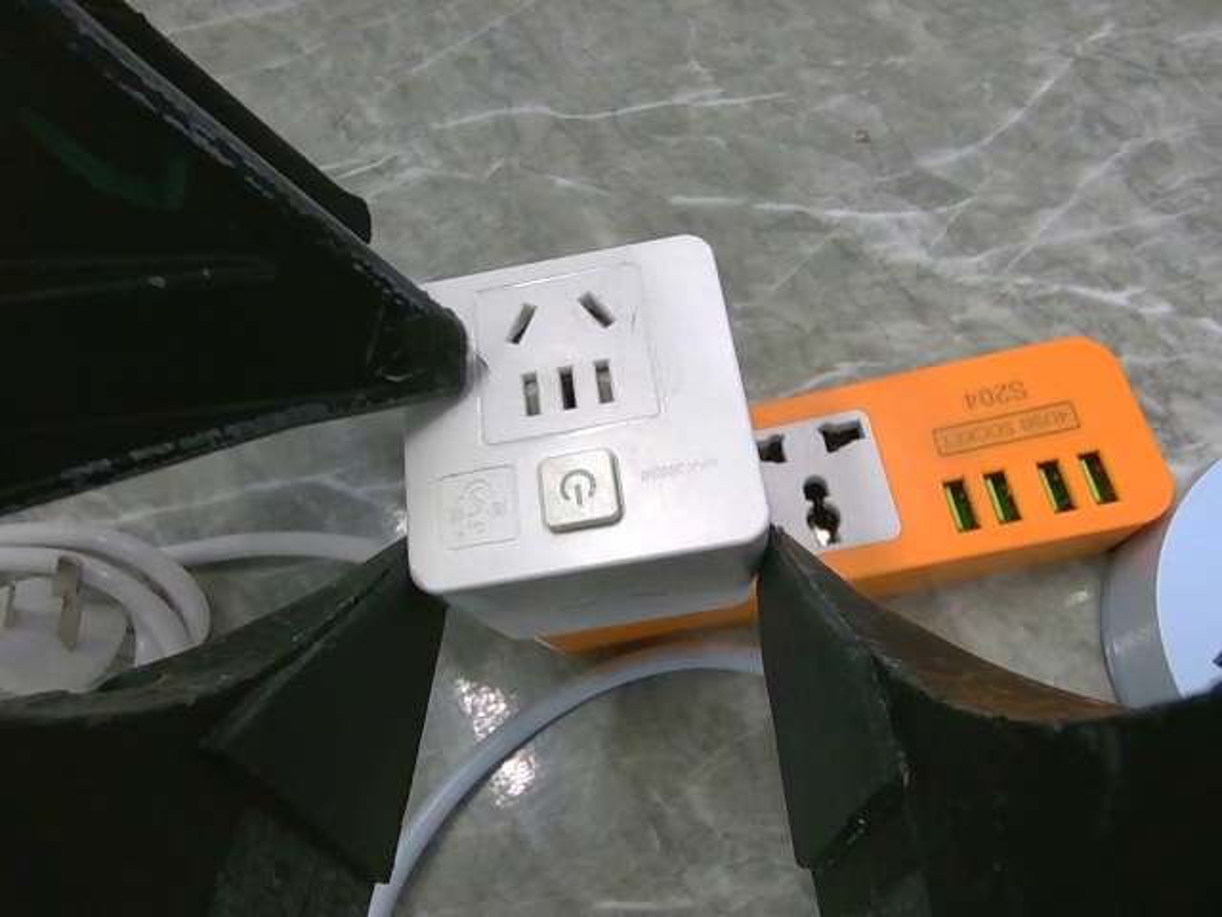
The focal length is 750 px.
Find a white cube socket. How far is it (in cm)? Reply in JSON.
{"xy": [587, 488], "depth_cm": 11.8}
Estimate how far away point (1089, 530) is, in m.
0.168
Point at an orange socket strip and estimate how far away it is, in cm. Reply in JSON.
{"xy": [1020, 457], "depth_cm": 17.6}
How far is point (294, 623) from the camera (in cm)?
9.6
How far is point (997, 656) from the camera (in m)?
0.191
